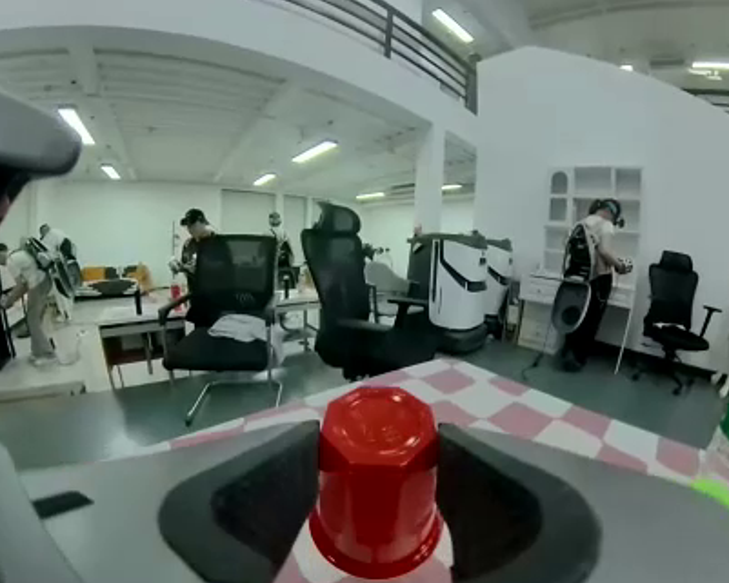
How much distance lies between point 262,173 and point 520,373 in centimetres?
552.6

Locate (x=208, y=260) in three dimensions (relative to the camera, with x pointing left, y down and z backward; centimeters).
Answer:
(93.5, -18.4, -153.1)

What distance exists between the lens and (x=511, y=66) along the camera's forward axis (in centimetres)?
264.3

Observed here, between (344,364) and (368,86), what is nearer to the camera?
(344,364)

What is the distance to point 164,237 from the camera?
5.364 meters

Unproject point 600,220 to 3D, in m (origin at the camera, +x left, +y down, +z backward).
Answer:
(-1.854, -0.566, -1.712)

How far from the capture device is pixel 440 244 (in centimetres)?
234.5

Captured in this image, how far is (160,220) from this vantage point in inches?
206.40

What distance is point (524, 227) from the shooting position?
284.7cm

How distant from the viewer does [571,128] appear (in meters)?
2.257

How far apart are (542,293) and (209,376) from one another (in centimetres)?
283.8

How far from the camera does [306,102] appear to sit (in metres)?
2.801

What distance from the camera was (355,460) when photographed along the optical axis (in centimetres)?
7.6

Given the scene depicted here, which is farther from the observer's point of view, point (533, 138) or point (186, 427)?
point (533, 138)

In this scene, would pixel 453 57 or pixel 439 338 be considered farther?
pixel 453 57

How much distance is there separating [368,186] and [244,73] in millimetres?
3664

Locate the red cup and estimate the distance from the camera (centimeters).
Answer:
(377, 482), 7.6 centimeters

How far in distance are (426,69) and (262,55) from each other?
2.027 m
